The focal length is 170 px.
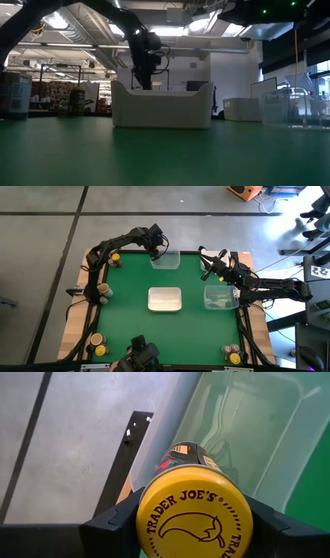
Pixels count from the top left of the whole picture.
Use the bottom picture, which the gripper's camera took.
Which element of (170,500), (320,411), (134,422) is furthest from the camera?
(134,422)

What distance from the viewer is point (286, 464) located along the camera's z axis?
0.638ft

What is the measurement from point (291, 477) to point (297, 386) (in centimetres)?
10.6

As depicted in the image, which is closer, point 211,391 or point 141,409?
point 211,391

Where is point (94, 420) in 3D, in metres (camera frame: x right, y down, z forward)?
(-0.506, -0.324, 1.169)

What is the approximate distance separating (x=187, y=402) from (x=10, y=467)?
1708 millimetres

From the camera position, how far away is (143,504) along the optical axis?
6.8 centimetres

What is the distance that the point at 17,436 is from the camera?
1314 mm

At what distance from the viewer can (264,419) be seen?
0.198 meters

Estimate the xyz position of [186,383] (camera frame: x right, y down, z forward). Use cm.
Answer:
(2.5, -10.1, 20.3)

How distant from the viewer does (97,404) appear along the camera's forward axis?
116.3 centimetres

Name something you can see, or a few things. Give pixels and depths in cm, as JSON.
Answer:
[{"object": "round yellow cap", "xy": [194, 518], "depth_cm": 6.5}]

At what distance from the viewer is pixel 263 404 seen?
19.8 centimetres

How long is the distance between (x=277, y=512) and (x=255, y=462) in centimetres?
14.5

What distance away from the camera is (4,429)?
1.340 meters

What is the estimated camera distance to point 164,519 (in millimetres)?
66

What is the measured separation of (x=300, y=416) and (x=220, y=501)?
0.198 metres

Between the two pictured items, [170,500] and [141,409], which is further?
[141,409]
